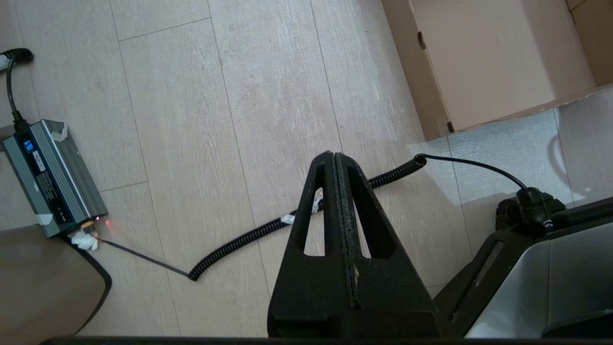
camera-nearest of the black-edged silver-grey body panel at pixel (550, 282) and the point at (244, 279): The black-edged silver-grey body panel at pixel (550, 282).
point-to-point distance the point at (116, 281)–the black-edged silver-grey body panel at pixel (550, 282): 0.762 meters.
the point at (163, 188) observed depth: 0.651 meters.
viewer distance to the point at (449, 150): 0.610 meters.
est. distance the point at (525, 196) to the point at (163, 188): 0.633 meters.
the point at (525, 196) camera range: 0.390 meters.
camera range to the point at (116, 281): 0.664 meters.
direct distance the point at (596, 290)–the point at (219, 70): 0.683 meters.
